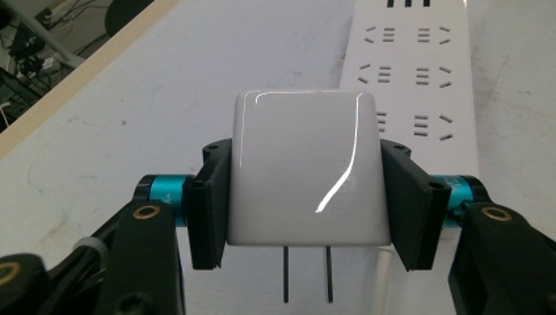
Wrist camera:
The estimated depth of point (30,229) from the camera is 23.9 cm.
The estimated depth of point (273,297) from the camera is 17.6 cm.
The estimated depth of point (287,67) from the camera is 26.9 cm.
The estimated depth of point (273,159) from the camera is 8.0 cm.
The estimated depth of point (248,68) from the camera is 27.9 cm.
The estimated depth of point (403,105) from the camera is 18.9 cm.
